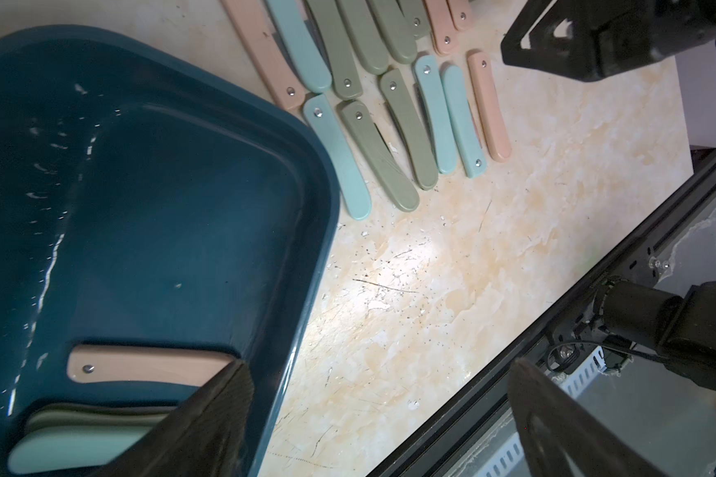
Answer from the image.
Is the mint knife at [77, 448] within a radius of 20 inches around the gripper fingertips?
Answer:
Yes
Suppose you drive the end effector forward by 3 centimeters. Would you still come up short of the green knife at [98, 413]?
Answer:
Yes
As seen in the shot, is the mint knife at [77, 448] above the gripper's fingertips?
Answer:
No.
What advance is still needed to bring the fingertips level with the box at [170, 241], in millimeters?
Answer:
The box at [170, 241]: 100 millimeters.
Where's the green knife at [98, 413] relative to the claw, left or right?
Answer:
Hmm, left.
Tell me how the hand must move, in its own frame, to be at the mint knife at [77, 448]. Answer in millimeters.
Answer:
Using the gripper's own axes, the move from the fingertips to the mint knife at [77, 448] is 172 millimeters to the left, 92 millimeters down and 25 millimeters forward.
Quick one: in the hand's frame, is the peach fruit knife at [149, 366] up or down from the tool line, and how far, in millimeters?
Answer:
Move the gripper 75 millimeters down.
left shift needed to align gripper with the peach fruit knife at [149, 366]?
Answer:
Yes
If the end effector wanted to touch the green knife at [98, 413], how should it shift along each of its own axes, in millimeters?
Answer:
Go 177 millimeters to the left, 92 millimeters down and 44 millimeters forward.
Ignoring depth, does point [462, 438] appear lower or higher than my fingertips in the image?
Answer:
Point [462, 438] is lower in the image.
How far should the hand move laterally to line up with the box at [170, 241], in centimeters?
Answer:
Roughly 14 centimeters to the left.
